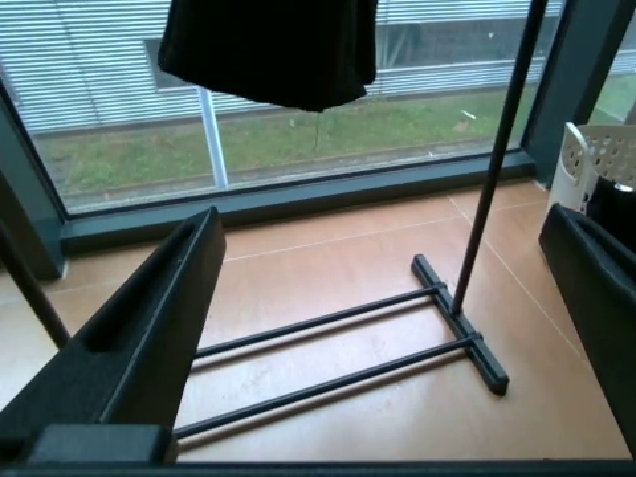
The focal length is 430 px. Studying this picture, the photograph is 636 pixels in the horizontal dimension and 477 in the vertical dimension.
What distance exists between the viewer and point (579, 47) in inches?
45.35

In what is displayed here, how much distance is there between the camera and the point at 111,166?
112.2 cm

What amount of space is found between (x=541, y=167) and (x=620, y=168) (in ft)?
0.885

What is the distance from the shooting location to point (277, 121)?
1153mm

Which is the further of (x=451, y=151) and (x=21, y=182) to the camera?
(x=451, y=151)

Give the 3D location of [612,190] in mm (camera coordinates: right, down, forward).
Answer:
(592, -98, 821)

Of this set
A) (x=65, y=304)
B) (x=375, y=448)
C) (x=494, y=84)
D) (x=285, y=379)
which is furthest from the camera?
(x=494, y=84)

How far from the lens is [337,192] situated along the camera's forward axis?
49.24 inches

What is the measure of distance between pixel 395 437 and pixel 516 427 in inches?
9.03

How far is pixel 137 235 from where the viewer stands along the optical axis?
115.2cm

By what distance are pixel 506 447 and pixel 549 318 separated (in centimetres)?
35.3

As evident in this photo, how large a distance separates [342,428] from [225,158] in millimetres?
747

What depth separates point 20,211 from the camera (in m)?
0.946

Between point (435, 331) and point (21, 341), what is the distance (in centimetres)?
88.2

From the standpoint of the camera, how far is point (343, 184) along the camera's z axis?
128.1 cm

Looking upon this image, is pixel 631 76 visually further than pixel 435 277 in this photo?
Yes

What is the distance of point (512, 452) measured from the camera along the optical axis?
74.8cm

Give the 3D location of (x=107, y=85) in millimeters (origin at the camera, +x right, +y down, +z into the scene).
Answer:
(-464, -341, 998)

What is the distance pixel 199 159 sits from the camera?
116.8cm

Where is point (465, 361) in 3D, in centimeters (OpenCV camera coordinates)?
(30.8, 25.6, 88.3)

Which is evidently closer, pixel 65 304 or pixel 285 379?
pixel 285 379

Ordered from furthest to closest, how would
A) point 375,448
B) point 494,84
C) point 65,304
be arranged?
point 494,84
point 65,304
point 375,448

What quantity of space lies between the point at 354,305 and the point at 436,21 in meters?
0.753
